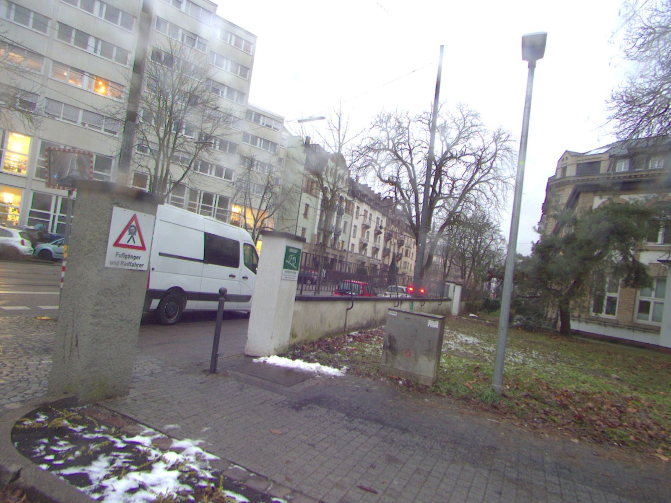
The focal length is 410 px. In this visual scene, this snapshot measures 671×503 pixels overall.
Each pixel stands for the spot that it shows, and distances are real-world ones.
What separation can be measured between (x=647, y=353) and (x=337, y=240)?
188ft

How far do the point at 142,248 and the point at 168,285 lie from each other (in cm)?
471

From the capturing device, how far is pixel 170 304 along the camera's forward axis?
28.1 feet

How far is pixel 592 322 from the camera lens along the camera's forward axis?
66.5 feet

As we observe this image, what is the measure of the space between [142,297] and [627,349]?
18.1m

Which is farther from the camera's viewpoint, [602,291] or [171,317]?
[602,291]

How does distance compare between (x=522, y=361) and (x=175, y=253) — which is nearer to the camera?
(x=175, y=253)

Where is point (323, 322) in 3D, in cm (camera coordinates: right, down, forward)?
(-24, 131, 794)

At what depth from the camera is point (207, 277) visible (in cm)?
948

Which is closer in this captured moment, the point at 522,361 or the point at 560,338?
the point at 522,361

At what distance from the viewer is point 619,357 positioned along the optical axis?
12.5 meters

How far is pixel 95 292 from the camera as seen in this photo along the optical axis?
3.46 m

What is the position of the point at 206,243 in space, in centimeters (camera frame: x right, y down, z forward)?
(-298, -17, 942)

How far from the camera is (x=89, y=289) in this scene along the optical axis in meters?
3.47

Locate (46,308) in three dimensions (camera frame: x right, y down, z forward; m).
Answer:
(-6.31, 1.21, 8.76)

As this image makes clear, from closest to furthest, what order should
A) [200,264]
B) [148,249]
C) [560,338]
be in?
[148,249] < [200,264] < [560,338]

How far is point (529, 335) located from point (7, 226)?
29.3 meters

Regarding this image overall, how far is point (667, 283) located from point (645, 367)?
11.6 meters

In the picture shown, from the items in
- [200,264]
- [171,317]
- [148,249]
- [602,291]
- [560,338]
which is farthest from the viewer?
[560,338]

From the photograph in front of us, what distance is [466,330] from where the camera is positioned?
581 inches

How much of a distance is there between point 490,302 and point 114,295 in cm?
2892

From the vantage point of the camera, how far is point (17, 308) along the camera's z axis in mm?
8283

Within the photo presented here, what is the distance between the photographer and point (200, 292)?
9259 millimetres
